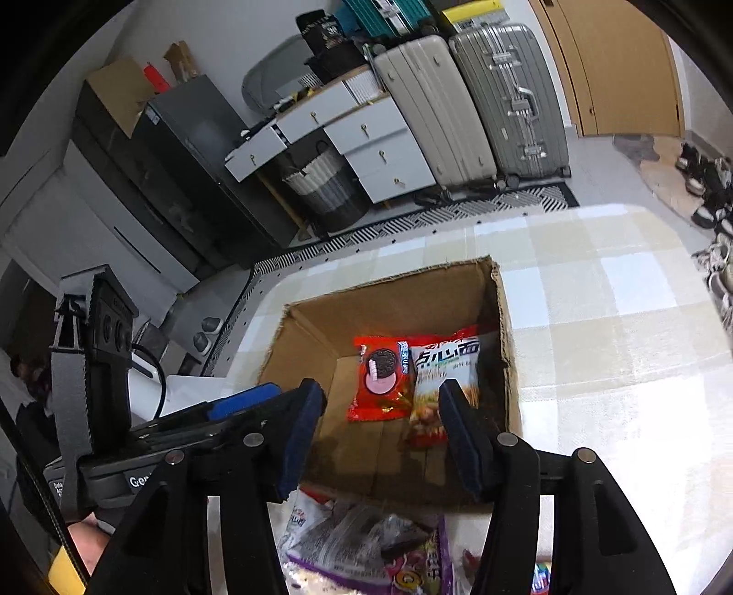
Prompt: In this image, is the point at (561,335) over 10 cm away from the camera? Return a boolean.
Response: True

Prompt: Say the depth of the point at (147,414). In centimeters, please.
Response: Approx. 65.7 cm.

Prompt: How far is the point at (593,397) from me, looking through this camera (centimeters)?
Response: Approx. 17.8 cm.

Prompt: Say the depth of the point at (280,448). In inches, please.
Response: Approx. 2.9 in.

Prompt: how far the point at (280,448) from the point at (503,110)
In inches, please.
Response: Approx. 50.3 in.

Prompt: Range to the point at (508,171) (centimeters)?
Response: Approx. 108.7 cm.

